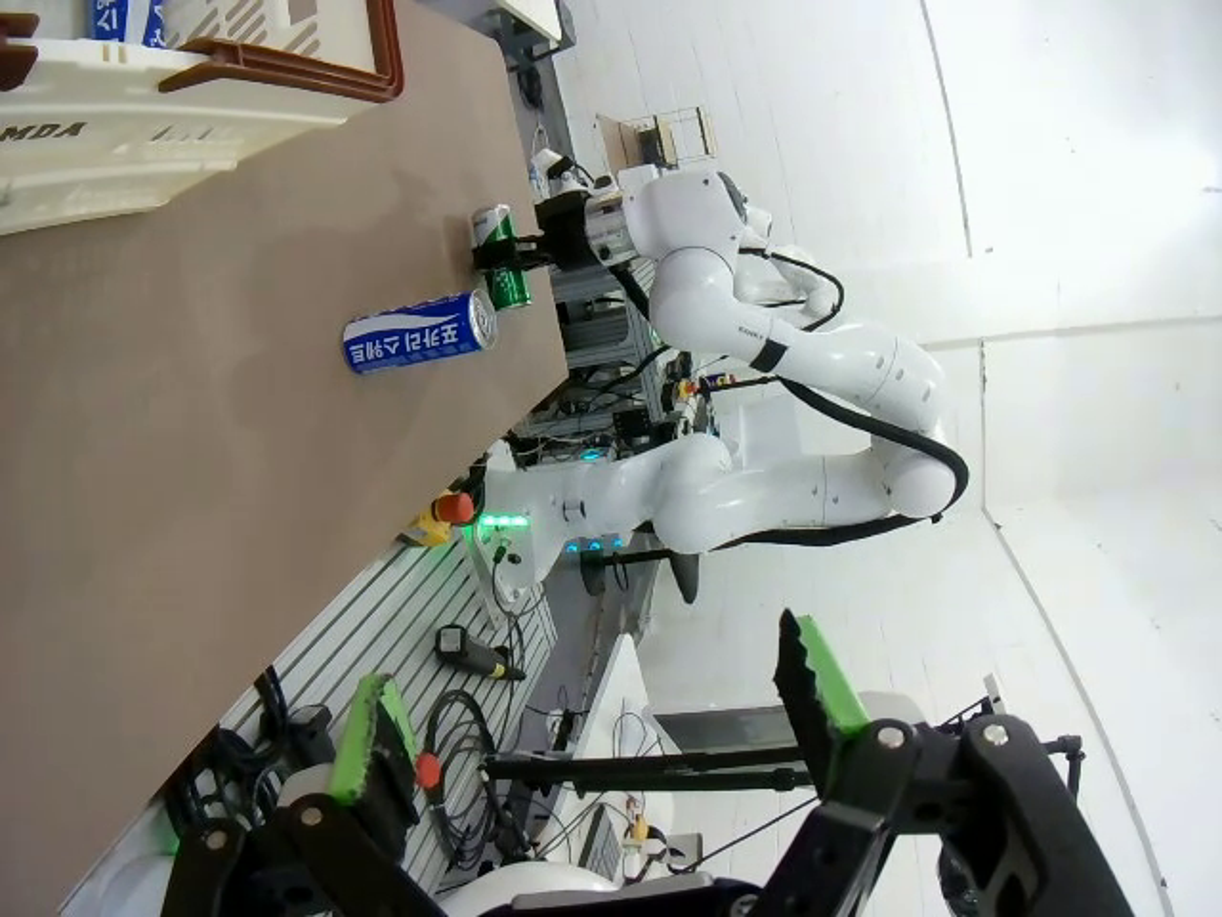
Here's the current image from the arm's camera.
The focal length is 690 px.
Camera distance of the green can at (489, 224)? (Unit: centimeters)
Approx. 83.0 cm.
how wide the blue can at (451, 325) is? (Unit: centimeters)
Approx. 4.8 cm.
